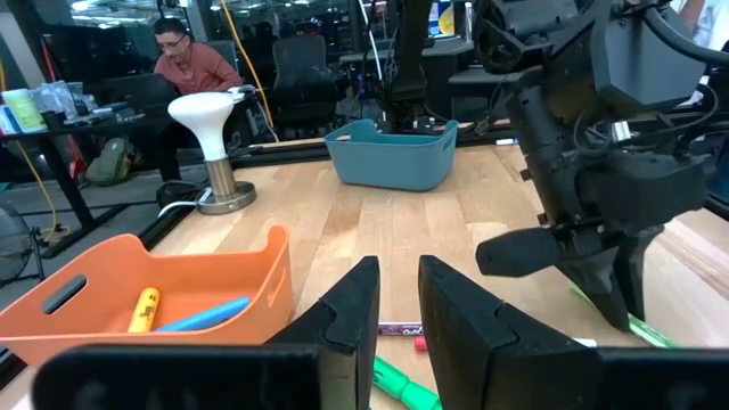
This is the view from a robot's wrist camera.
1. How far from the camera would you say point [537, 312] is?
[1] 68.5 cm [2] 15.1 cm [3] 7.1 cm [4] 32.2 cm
[4]
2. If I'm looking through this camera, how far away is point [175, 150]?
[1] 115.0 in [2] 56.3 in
[1]
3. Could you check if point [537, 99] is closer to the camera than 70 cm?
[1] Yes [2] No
[1]
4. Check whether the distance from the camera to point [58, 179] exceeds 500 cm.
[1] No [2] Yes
[1]
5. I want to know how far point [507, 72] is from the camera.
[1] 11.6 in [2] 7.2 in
[1]
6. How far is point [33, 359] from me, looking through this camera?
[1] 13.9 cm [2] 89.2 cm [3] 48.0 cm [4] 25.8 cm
[4]
